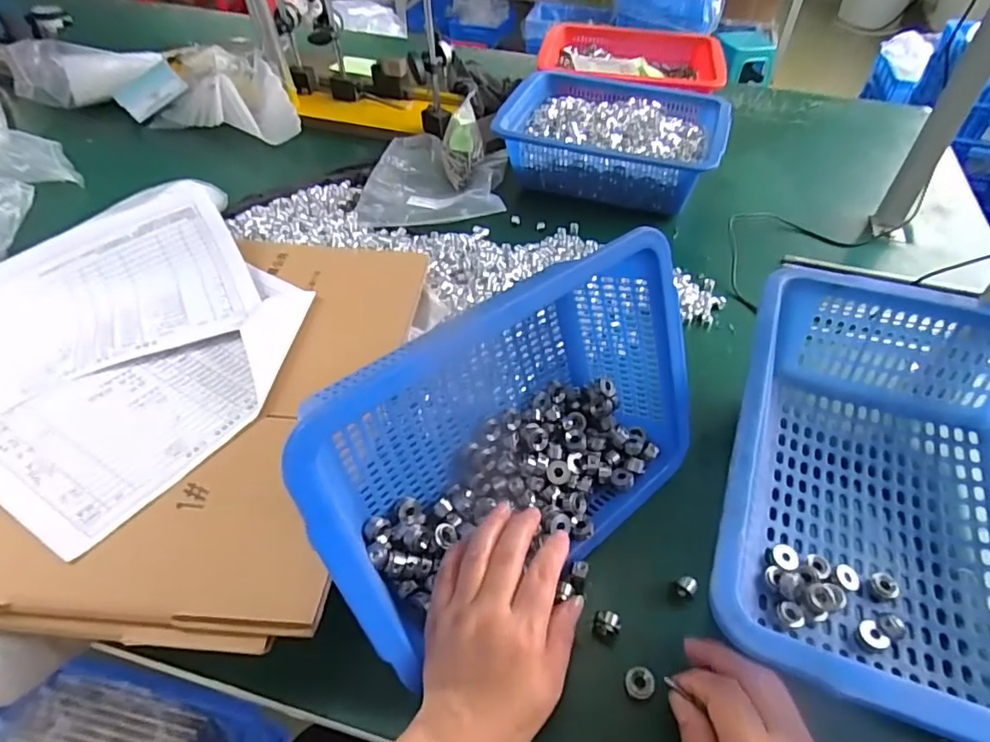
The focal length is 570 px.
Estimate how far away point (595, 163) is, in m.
0.820
